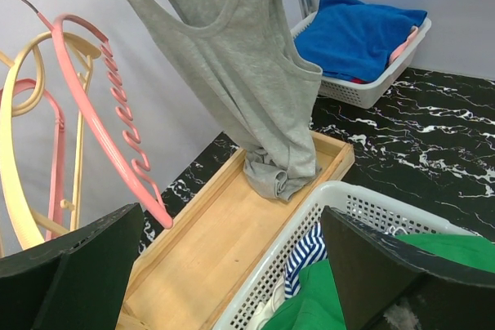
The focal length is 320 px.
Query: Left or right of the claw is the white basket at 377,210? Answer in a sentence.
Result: In this image, the white basket at 377,210 sits on the gripper's right.
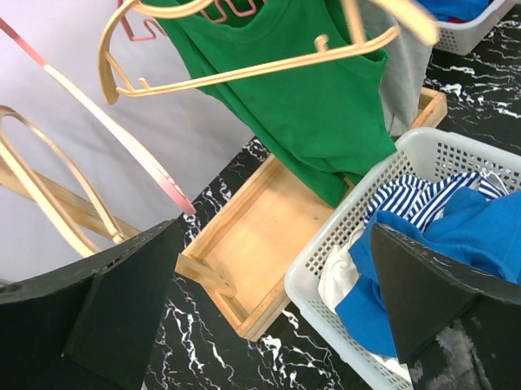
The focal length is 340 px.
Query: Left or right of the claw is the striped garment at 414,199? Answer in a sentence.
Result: In this image, the striped garment at 414,199 sits on the gripper's right.
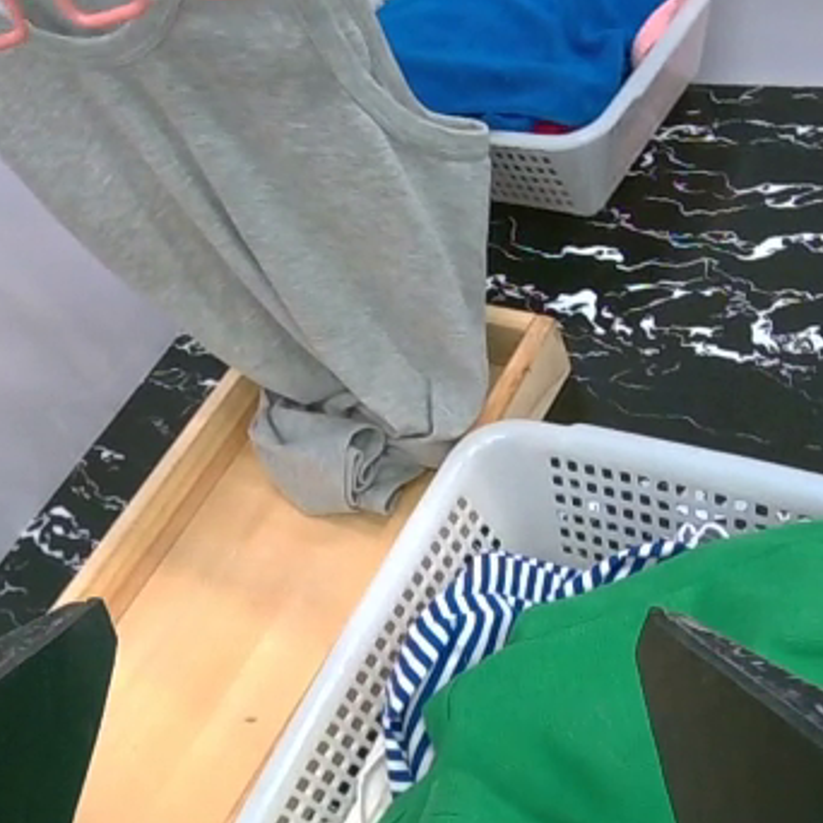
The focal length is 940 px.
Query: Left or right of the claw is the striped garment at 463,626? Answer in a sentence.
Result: In this image, the striped garment at 463,626 sits on the gripper's right.
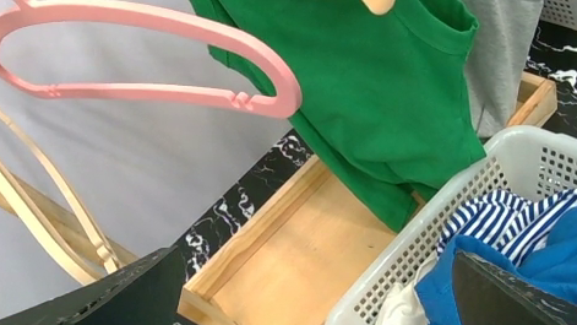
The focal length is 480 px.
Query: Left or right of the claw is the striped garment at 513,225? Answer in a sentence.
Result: In this image, the striped garment at 513,225 sits on the gripper's right.
